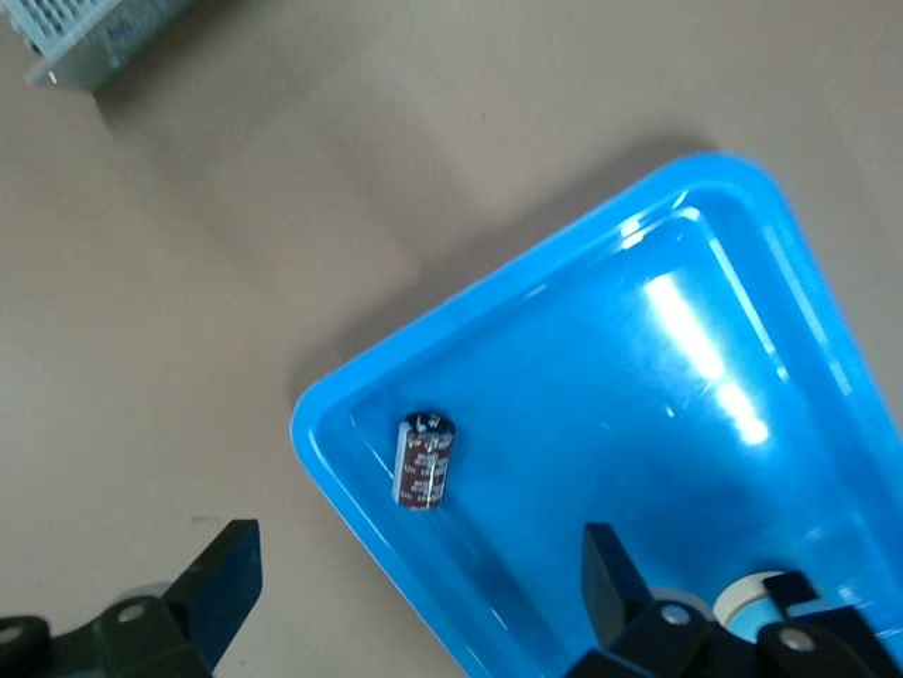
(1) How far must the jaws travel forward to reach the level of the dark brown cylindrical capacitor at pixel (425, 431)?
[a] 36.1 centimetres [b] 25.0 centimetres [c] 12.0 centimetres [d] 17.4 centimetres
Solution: [c]
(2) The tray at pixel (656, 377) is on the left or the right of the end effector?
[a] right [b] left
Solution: [a]
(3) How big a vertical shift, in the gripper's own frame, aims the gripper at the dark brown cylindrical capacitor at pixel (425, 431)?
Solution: Up by 0.7 centimetres
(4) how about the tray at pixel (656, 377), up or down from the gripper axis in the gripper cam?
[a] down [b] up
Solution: [b]
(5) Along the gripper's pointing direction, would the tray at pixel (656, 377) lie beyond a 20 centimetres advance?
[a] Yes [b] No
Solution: [b]
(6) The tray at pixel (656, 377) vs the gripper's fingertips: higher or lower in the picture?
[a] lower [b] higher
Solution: [b]
